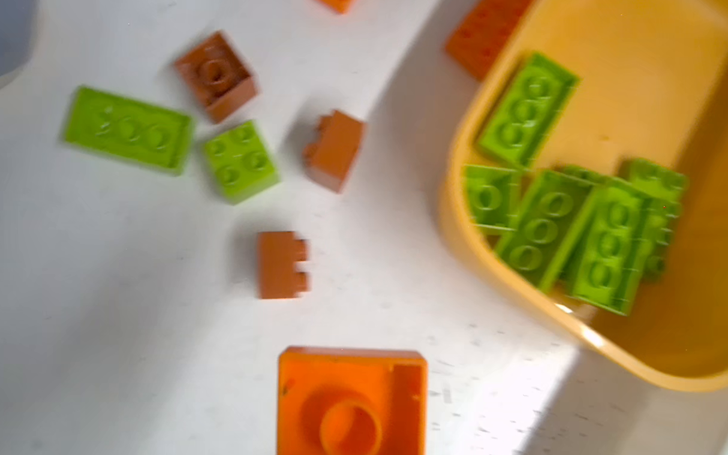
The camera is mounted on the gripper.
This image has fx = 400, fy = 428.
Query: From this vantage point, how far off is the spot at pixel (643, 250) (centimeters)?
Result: 23 centimetres
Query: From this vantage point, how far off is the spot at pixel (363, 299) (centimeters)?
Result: 23 centimetres
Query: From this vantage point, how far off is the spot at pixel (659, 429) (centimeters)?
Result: 21 centimetres
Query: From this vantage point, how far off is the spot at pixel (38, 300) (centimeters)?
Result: 21 centimetres
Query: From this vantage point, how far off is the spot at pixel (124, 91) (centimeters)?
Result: 24 centimetres
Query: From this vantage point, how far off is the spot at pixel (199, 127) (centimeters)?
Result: 24 centimetres
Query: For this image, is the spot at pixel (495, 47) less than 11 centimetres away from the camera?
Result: nope
